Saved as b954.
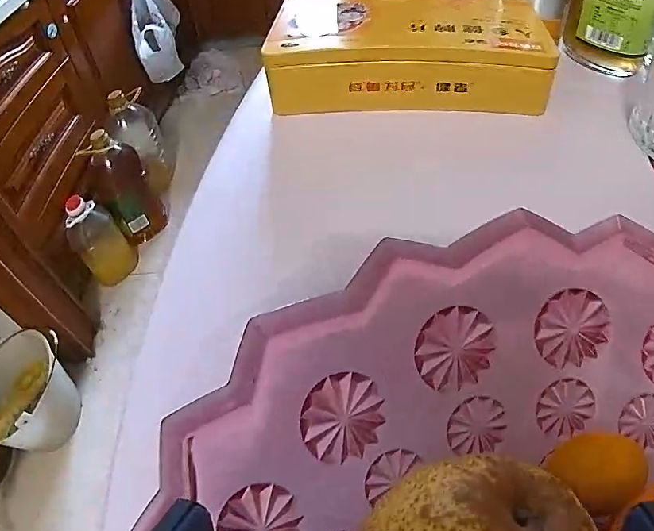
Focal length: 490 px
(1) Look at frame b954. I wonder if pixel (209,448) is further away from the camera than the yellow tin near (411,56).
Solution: No.
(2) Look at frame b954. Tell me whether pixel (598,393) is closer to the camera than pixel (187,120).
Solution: Yes.
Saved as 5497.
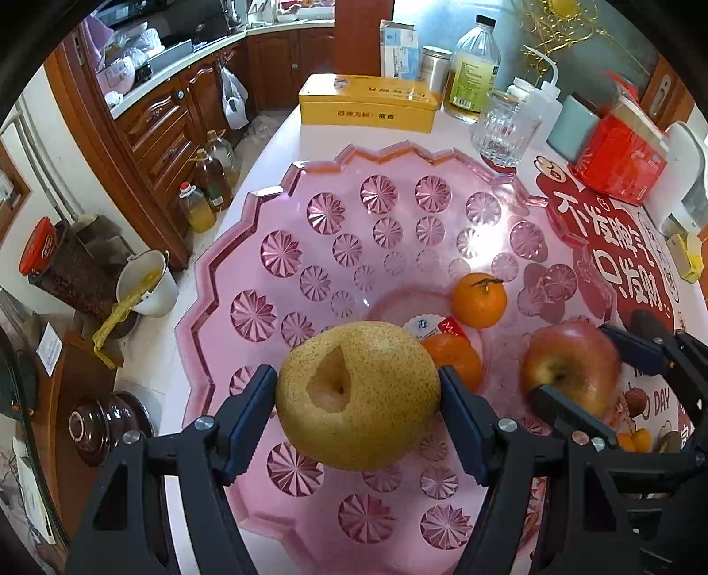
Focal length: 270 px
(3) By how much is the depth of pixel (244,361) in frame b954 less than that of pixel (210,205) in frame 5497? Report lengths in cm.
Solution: 99.4 cm.
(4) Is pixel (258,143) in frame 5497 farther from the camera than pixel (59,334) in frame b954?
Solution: Yes.
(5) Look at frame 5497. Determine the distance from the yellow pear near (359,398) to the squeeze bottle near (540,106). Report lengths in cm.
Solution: Approximately 49.2 cm.
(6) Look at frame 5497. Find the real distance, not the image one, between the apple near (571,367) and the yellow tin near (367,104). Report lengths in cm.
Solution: Approximately 35.1 cm.
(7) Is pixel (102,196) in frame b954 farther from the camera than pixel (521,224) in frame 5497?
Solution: Yes.
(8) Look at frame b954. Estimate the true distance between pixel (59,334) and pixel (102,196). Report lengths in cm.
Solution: Approximately 36.4 cm.
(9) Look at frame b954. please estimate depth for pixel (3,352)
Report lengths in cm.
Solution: Approximately 95.6 cm.
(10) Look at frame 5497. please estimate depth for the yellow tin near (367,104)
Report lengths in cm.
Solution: Approximately 28.4 cm.
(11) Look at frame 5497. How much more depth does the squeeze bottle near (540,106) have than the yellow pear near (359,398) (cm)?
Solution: Approximately 18.2 cm.
